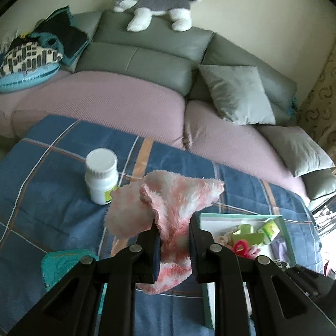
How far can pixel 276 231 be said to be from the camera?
327 millimetres

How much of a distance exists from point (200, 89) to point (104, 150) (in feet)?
2.741

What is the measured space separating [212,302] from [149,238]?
0.807ft

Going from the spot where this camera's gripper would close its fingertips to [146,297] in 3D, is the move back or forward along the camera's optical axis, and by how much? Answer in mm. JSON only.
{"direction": "forward", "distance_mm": 59}

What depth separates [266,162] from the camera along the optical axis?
0.600 metres

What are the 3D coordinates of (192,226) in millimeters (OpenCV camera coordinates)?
(15, 38, 96)

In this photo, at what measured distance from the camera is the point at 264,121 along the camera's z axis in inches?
30.46

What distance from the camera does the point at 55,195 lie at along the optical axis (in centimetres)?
24.7

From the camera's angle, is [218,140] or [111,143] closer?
[111,143]

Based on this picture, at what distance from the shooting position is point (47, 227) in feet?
0.665

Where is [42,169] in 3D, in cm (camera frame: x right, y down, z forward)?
(-27.1, -0.1, 26.3)

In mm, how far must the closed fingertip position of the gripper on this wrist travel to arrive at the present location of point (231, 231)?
223

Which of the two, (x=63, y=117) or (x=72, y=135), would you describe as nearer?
(x=72, y=135)

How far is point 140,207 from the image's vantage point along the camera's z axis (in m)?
0.110

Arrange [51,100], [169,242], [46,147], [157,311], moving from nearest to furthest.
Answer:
[169,242], [157,311], [46,147], [51,100]

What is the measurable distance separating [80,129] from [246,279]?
46.4 centimetres

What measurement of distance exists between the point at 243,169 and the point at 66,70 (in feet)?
3.805

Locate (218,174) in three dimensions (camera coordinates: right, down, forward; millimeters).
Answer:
(143, 18, 437)

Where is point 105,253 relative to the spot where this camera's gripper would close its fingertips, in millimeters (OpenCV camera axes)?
(-108, 95, 93)

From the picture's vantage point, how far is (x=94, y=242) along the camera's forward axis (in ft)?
0.736

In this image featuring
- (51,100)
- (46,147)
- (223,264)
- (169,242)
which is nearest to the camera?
(223,264)

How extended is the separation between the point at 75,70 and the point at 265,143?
4.101 feet

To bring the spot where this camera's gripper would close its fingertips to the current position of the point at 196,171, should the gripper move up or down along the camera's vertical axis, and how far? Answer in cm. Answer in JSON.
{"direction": "up", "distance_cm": 3.3}

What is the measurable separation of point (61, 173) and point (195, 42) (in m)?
1.032

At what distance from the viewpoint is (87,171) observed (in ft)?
0.723

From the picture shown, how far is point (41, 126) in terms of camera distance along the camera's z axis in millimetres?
348

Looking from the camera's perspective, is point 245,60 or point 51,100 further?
point 245,60
